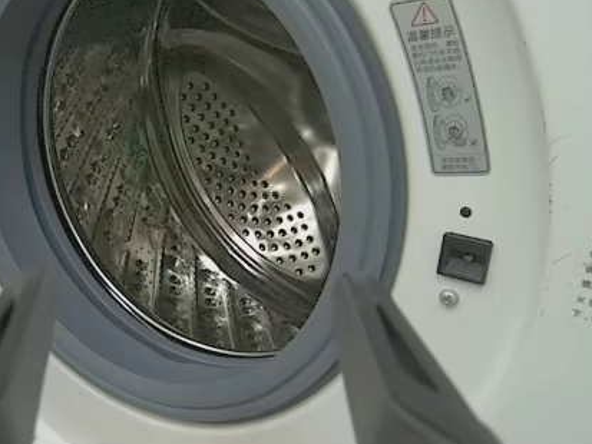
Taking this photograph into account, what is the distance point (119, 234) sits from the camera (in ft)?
2.55

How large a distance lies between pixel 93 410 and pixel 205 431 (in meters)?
0.10

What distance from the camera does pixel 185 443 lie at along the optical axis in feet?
1.62

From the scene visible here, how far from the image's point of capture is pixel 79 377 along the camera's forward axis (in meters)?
0.53

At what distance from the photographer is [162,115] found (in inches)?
35.19

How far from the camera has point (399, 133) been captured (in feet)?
1.21

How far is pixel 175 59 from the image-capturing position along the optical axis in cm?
85.9

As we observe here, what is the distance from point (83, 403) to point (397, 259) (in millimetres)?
289

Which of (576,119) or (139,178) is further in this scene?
(139,178)

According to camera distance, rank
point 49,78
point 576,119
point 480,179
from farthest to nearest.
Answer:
1. point 49,78
2. point 480,179
3. point 576,119

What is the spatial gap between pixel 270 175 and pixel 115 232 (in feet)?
0.64

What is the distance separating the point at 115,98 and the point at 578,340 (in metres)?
0.61

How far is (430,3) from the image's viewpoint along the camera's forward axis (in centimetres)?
34.3

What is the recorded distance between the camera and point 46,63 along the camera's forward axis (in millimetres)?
547

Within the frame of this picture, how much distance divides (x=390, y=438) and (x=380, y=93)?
0.965 ft

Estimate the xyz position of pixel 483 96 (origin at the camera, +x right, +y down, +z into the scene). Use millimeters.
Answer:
(84, -58, 346)

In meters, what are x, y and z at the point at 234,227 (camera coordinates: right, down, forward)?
(-0.079, 0.006, 0.878)

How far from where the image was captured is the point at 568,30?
306 millimetres

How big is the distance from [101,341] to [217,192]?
14.87 inches

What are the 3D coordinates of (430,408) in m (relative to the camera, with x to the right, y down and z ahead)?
(0.015, 0.022, 0.084)

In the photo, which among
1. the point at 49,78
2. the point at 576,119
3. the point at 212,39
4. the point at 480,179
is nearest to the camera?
the point at 576,119

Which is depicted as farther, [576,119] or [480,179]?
[480,179]
